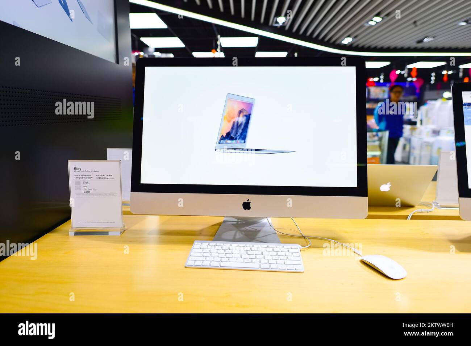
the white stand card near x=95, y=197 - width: 6 inches
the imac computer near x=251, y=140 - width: 24 inches
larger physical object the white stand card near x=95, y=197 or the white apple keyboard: the white apple keyboard
